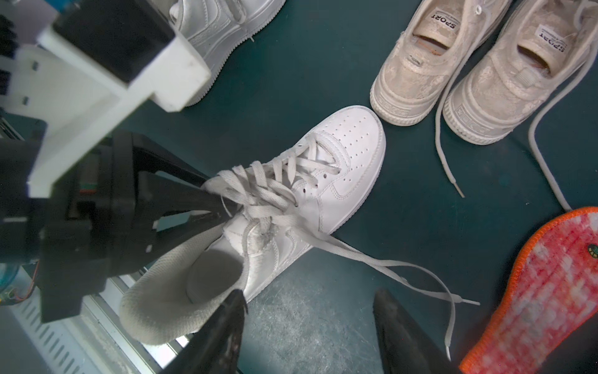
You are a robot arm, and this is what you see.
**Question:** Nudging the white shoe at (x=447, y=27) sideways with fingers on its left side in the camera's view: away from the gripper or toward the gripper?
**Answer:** away from the gripper

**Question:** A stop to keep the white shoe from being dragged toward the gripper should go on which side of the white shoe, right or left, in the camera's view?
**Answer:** left

